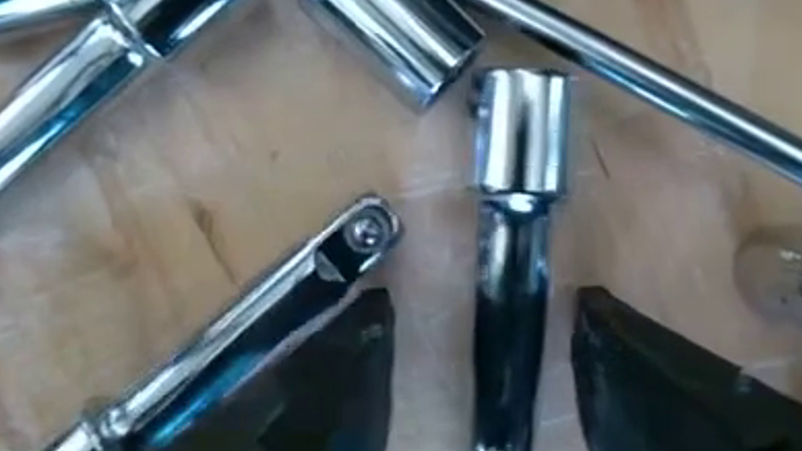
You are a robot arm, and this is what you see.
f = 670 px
**Question:** Which one is less far from the gripper tips: the short chrome extension bar or the long silver shaft?
**Answer:** the short chrome extension bar

